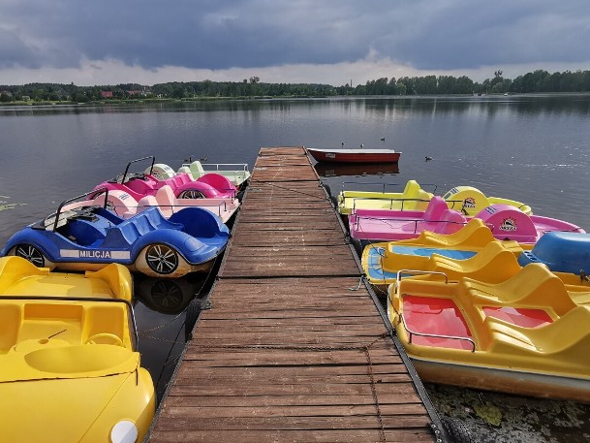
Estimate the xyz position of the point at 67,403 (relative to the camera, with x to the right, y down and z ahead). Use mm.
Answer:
(-2557, 2044, 3941)

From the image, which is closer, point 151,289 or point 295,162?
point 151,289

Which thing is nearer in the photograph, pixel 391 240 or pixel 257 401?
pixel 257 401

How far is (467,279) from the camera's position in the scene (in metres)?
7.57

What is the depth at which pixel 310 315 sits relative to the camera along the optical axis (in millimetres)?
6294

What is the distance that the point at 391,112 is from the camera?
242ft

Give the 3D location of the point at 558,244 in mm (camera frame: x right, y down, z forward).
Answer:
(5702, 530, 8459)

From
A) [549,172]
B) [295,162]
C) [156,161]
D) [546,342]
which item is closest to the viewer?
[546,342]

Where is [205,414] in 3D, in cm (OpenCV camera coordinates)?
(-104, 224, 416)

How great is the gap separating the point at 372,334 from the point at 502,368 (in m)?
1.98

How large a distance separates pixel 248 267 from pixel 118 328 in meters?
3.03

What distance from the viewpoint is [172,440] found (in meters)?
3.77

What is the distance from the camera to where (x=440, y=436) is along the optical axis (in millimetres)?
3875

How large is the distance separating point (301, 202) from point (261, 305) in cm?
730

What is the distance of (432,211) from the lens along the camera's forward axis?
40.8 feet

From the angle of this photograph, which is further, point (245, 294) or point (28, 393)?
point (245, 294)

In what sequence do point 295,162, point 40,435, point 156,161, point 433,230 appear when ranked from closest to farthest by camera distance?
point 40,435
point 433,230
point 295,162
point 156,161

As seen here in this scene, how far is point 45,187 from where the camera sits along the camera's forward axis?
2201cm

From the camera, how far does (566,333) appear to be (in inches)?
227

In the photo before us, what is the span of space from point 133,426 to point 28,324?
3373 millimetres

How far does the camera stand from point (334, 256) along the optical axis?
28.8 feet

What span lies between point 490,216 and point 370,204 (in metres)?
4.72

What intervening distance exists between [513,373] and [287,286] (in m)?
3.95
